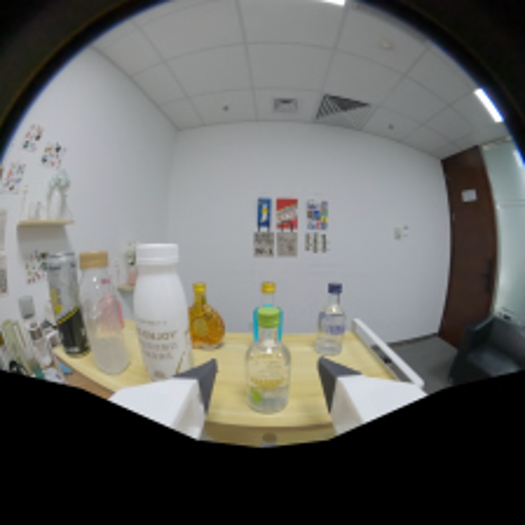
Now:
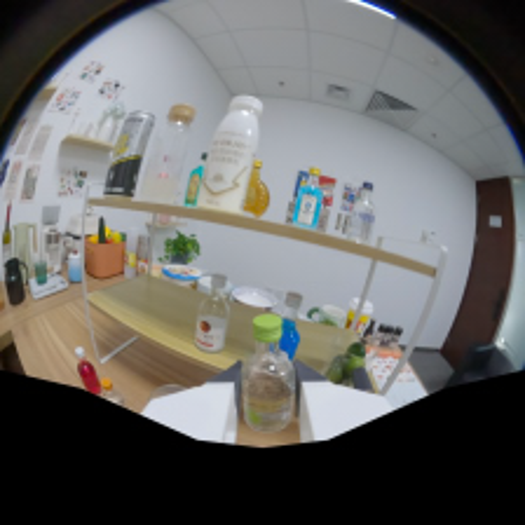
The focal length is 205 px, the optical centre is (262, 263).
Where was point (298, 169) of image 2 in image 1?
[257, 197]
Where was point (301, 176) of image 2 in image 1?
[261, 205]
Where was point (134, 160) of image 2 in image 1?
[75, 314]
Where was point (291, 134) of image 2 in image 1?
[244, 161]
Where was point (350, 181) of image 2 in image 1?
[312, 197]
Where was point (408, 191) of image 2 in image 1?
[373, 192]
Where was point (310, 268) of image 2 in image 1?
[289, 294]
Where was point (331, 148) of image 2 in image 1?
[287, 167]
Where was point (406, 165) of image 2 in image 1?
[366, 165]
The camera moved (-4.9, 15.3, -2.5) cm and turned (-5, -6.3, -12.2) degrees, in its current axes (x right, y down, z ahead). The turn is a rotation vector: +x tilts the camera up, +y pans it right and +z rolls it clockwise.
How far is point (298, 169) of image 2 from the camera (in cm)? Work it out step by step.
Same point in image 1: (257, 197)
Lens distortion: too large to triangulate
Estimated depth ≈ 187.3 cm
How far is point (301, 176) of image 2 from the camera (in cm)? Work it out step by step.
Same point in image 1: (261, 205)
Lens distortion: too large to triangulate
Estimated depth ≈ 185.2 cm
